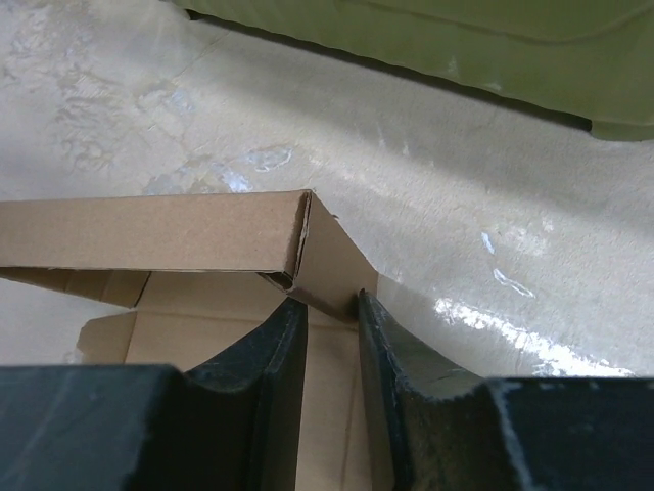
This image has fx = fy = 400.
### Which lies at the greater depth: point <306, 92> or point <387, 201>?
point <306, 92>

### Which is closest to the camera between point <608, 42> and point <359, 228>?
point <608, 42>

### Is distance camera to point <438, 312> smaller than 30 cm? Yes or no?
yes

